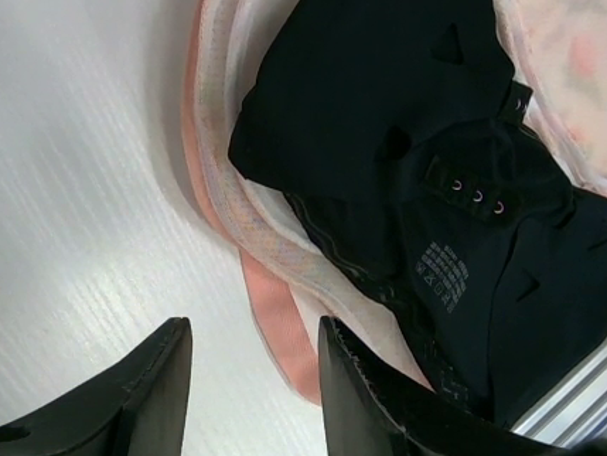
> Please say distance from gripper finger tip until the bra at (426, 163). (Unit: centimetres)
From the fingertips, the distance to the bra at (426, 163) comes to 15 centimetres.
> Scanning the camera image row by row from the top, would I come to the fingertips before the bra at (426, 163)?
No.
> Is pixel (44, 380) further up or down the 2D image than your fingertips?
Pixel (44, 380) is further down in the 2D image.
